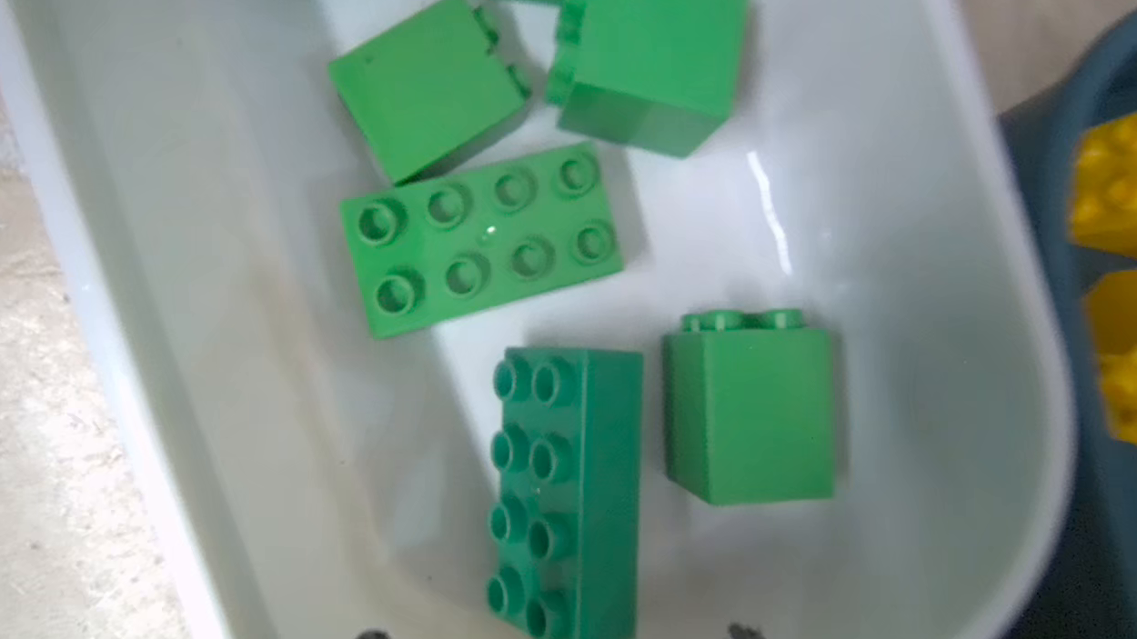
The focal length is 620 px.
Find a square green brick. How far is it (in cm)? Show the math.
Pixel: (651, 23)
Opposite edges: (557, 31), (738, 72)
Size in the image = √((738 − 557)² + (72 − 31)²) = 186 px
Physical size ≈ 4.6 cm
Depth = focal length × physical size / size in the image = 620 × 4.6 / 186 = 15.3 cm
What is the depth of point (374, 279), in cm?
14.7
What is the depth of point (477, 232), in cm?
15.2
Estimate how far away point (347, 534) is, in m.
0.16
